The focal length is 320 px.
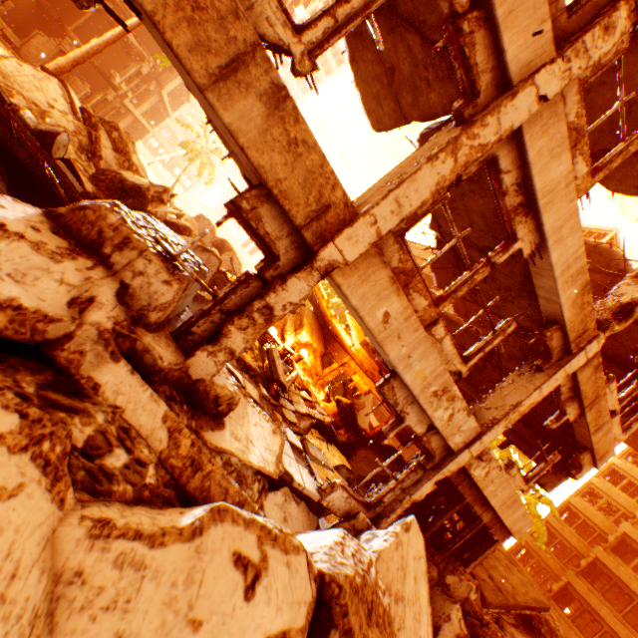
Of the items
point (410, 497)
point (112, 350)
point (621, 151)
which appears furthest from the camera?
point (410, 497)

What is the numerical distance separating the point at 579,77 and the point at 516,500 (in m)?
8.66

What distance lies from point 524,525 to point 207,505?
9812mm

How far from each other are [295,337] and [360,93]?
39.0 ft

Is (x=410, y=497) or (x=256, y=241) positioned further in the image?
(x=410, y=497)

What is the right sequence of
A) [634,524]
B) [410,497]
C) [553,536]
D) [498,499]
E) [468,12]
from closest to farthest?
1. [468,12]
2. [410,497]
3. [498,499]
4. [634,524]
5. [553,536]

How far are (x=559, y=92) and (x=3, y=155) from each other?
25.6 feet

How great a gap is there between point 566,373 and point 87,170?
10.8m

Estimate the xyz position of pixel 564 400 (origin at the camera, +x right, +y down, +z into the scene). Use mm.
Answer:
(5488, 1815, 7125)

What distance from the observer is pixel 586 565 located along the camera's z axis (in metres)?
25.6

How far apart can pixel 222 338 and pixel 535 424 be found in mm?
11023

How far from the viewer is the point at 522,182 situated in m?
4.45

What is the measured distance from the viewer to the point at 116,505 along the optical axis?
2240mm

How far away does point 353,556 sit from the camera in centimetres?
338

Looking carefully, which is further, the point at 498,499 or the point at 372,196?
the point at 498,499

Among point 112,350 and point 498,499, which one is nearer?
point 112,350

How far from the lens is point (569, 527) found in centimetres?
3127

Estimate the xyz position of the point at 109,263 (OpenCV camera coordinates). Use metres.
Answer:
(-2.01, -0.53, 3.05)

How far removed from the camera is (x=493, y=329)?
549 cm

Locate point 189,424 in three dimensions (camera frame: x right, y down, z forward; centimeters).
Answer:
(-146, 119, 362)

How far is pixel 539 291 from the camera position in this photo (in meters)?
5.75

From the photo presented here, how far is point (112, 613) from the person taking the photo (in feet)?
6.17

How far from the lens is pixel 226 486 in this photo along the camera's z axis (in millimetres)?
3426
